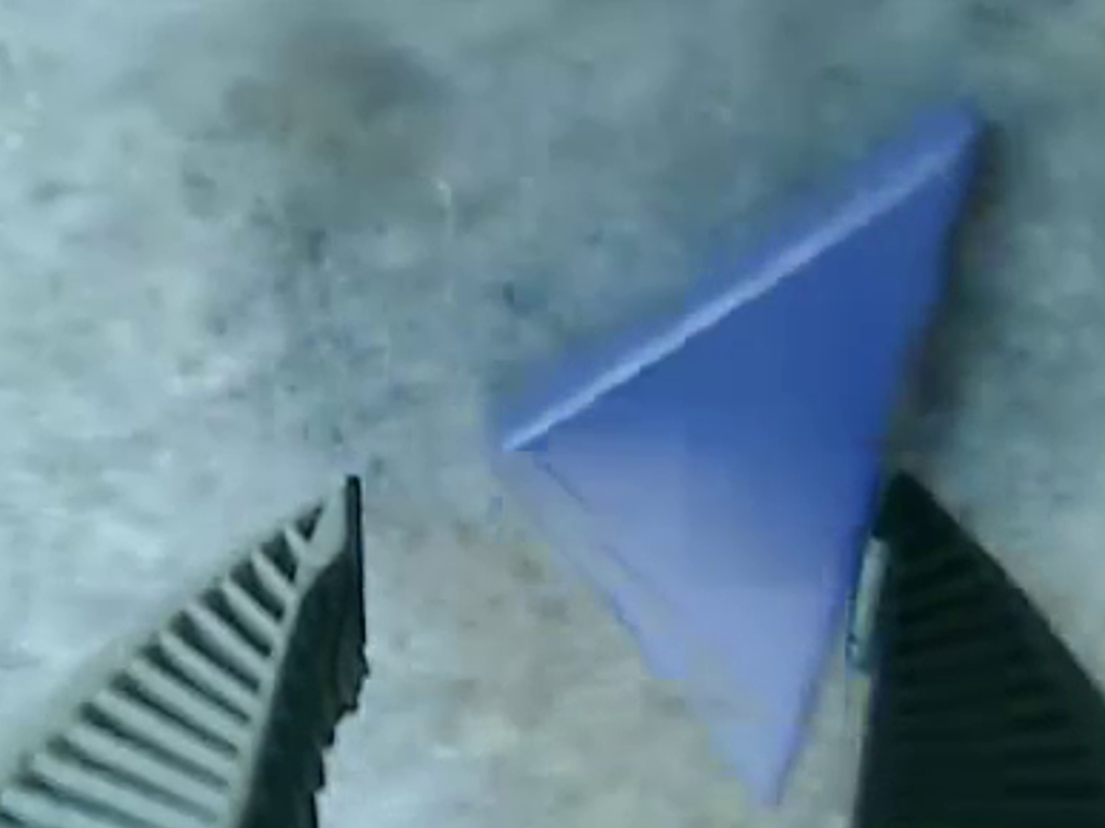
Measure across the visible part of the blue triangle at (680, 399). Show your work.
Real size: about 2.7 cm
Endpoints: (561, 365), (879, 457)
Apparent size = sqrt((879 - 561)^2 + (457 - 365)^2) = 331 px
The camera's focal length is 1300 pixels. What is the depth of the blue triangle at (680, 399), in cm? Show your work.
Distance from the camera = focal length * real size / apparent size = 1300 * 2.7 / 331 = 10.6 cm
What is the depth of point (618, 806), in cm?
12.8
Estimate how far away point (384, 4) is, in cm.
9.9
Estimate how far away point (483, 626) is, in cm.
12.0
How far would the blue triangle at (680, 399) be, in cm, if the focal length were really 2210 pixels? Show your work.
Distance from the camera = focal length * real size / apparent size = 2210 * 2.7 / 331 = 18.0 cm
